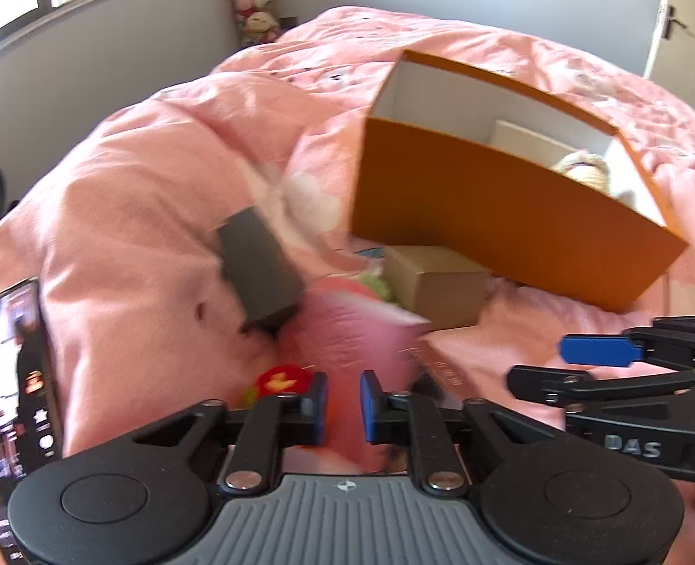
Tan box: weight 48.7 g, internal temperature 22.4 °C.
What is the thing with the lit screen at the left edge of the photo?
A phone
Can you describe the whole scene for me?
A black gripper is held over a bed with rumpled pink bedding. An open orange box with a pale inside sits on the bed, and several small items, including a tan box, a dark grey block and something pink, lie near it. Part of a second black gripper shows on the right, and a phone with its screen on is at the left edge.
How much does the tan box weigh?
The tan box weighs 48.7 g.
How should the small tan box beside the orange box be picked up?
Grip it gently by two opposite sides
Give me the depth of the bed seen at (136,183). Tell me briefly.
Roughly 179mm from the viewpoint.
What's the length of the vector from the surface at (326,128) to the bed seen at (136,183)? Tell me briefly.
Somewhere around 234mm.
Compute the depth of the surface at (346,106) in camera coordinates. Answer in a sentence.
That's 438mm.
